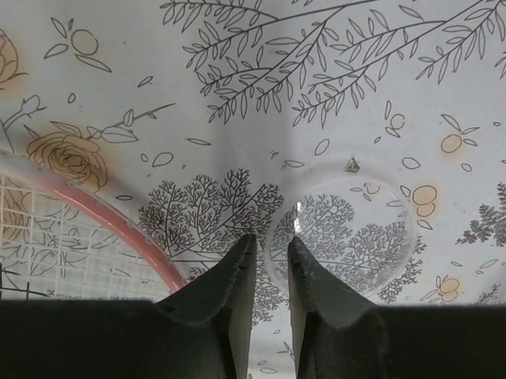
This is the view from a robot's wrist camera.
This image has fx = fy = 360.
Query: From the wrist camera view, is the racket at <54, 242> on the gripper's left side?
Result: yes
